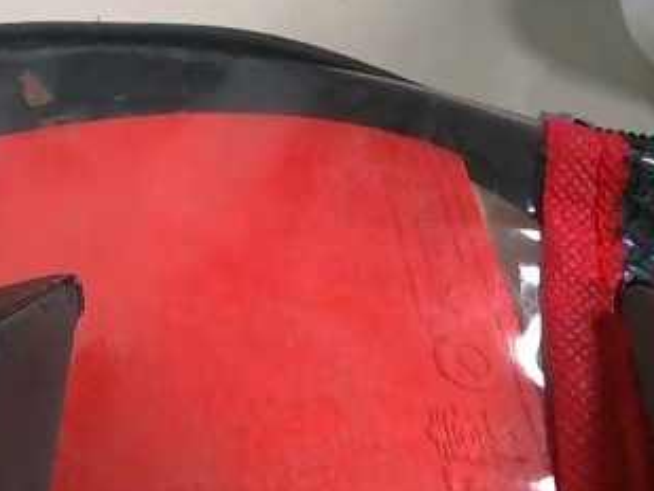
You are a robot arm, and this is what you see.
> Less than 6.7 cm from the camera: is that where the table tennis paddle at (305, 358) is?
No.
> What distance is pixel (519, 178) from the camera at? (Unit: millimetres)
Maybe 125 mm.
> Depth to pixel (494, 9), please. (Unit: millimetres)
Around 187 mm.
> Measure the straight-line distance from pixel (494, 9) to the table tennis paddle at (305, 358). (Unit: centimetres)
They're about 11.0 cm apart.
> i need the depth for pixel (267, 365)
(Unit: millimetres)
110 mm from the camera.
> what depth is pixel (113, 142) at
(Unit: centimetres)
About 13.2 cm from the camera.
